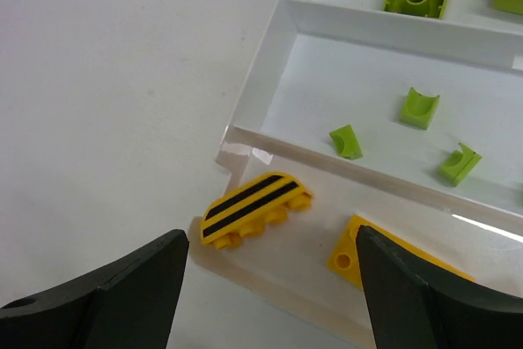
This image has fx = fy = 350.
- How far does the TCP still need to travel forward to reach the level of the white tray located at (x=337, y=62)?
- 11.8cm from the fingertips.
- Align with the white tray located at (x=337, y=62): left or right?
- Confirmed: right.
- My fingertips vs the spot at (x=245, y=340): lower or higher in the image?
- The fingertips are higher in the image.
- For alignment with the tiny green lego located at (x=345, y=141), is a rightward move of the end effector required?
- Yep.
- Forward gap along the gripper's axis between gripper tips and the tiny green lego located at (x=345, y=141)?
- 6.3cm from the fingertips.
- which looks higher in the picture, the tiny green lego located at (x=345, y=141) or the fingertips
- The tiny green lego located at (x=345, y=141) is higher in the picture.
